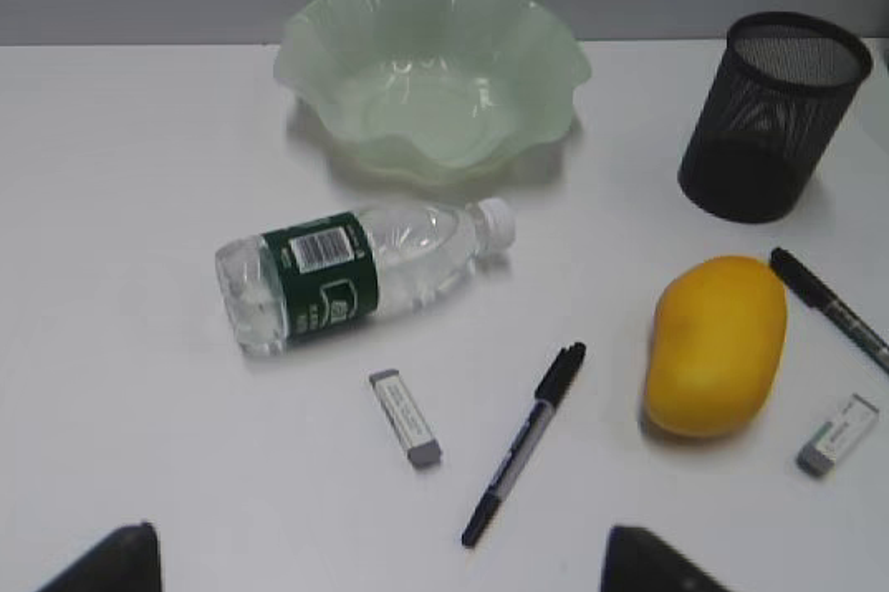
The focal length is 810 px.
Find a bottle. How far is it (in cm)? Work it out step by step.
Location: (379, 262)
Endpoints: (226, 303), (513, 231)
Size in pixels = √((513 − 226)² + (303 − 231)²) = 296 px
True size ≈ 17.3 cm
Depth = focal length × true size ÷ size in pixels = 810 × 17.3 ÷ 296 = 47.3 cm
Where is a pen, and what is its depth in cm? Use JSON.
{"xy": [563, 369], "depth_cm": 44.6}
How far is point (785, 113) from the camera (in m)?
0.47
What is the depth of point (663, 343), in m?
0.43
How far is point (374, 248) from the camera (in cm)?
44.5
